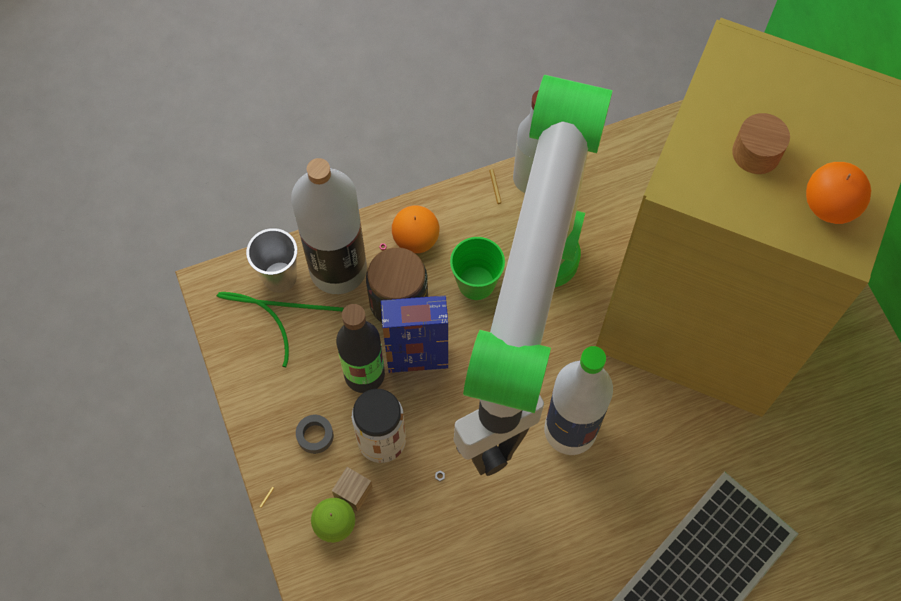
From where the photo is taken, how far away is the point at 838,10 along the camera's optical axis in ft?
5.490

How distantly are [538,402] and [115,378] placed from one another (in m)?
1.429

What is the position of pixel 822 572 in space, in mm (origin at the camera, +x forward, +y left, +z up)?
(1692, -512, -375)

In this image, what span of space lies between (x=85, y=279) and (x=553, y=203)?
165.2 cm

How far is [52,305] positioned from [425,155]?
89.2 centimetres

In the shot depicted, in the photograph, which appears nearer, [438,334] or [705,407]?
[438,334]

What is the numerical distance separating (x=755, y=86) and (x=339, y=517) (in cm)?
77.8

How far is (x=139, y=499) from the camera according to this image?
2.515 meters

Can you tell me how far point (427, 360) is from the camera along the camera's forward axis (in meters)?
1.767

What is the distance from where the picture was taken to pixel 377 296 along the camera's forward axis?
1.751m

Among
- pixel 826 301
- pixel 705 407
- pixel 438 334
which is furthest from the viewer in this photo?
pixel 705 407

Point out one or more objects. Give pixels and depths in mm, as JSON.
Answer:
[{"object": "bottle", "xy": [578, 403], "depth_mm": 1569}, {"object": "cylinder", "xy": [493, 460], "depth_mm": 1588}]

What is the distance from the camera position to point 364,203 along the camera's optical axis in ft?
9.114

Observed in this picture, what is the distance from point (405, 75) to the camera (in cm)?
290.9

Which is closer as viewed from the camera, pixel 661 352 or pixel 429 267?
pixel 661 352

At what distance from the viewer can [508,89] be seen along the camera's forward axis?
289.5 centimetres

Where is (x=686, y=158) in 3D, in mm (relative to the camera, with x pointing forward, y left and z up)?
(1387, -267, 160)

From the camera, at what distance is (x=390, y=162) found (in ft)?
9.247
